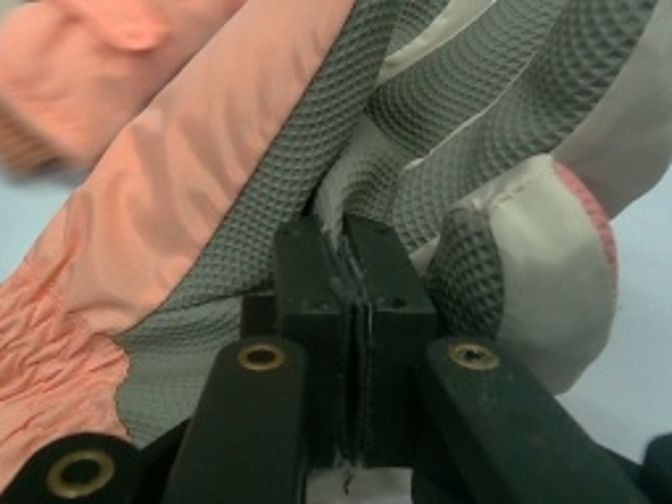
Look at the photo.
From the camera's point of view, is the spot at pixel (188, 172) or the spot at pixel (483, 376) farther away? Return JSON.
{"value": "spot at pixel (188, 172)"}
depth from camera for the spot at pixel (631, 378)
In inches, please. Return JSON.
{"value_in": 7.0}
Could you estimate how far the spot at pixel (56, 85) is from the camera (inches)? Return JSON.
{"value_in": 8.6}
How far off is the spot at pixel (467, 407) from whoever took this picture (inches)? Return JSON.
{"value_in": 2.5}
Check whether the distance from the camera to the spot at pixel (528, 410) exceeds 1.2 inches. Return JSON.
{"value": true}
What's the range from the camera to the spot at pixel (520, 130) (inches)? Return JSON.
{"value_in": 3.5}
